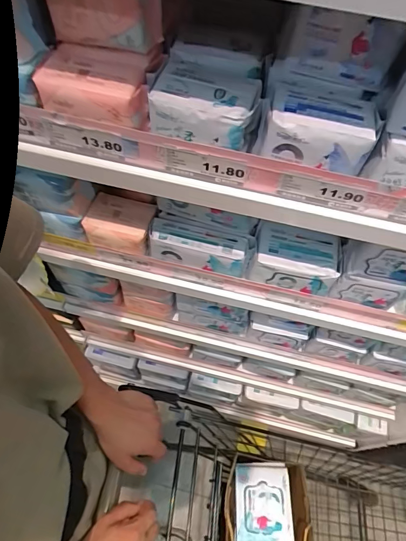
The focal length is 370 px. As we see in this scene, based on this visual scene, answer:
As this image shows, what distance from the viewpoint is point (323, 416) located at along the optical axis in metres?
1.091

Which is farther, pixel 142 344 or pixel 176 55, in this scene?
pixel 142 344

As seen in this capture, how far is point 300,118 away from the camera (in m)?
0.348

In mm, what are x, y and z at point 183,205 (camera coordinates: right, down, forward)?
(-29, -99, 569)

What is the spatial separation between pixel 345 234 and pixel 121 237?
1.078ft

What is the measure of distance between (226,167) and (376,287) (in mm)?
310

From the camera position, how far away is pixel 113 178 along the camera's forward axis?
0.432 meters

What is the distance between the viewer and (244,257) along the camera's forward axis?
1.855 feet

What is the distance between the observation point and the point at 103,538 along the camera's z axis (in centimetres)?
44.3

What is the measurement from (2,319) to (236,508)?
0.575 m

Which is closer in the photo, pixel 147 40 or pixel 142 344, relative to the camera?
pixel 147 40

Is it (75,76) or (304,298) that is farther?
(304,298)

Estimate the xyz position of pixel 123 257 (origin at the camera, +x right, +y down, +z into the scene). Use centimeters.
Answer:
(-13.3, -2.2, 62.8)

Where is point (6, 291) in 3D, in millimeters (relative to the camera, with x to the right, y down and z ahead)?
(-169, 18, 321)

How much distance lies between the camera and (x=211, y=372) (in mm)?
1055

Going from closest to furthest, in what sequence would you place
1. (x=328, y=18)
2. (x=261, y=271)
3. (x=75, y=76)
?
(x=328, y=18) → (x=75, y=76) → (x=261, y=271)

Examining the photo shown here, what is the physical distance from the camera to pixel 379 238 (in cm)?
41.8

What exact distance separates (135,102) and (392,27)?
0.784ft

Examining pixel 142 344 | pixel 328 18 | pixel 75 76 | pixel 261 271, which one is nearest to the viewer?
pixel 328 18

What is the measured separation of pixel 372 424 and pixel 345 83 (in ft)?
3.158

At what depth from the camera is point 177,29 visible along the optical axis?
45.1 cm

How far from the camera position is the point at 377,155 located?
37.9 cm

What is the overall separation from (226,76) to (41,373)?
0.360 m
